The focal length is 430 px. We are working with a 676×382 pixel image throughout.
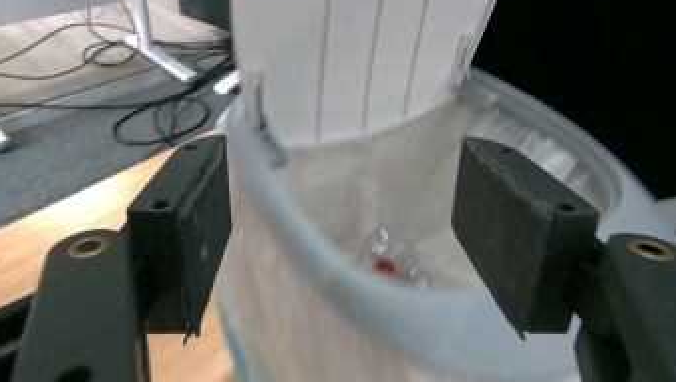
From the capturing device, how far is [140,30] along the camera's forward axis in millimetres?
1871

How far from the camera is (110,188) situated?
493 millimetres

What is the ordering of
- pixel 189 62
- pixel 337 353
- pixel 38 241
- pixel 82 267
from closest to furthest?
1. pixel 82 267
2. pixel 337 353
3. pixel 38 241
4. pixel 189 62

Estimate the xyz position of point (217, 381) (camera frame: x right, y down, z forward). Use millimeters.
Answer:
(-101, 158, 359)

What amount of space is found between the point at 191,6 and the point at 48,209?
5.957ft

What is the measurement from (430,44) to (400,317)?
17.2 cm

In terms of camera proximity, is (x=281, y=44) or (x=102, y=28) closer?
(x=281, y=44)

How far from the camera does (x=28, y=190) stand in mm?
1260

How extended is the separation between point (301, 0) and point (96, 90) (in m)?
1.797

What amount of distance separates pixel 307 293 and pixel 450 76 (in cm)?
18.4

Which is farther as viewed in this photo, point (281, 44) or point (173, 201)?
point (281, 44)

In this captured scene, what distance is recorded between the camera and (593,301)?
0.249ft

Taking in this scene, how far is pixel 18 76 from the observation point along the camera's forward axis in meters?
1.665

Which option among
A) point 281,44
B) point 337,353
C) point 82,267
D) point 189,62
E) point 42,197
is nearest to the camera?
point 82,267

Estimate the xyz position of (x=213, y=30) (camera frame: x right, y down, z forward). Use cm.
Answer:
(-64.5, -83.0, 217.3)

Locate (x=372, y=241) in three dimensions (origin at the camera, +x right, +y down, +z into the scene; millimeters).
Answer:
(26, 38, 334)

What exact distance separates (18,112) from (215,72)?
0.765m

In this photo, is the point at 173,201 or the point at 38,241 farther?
the point at 38,241

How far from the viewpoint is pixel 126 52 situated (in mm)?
1910

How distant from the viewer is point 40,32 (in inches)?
76.59

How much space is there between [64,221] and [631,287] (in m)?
0.511

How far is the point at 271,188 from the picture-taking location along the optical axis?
0.588 feet

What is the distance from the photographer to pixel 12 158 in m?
1.342
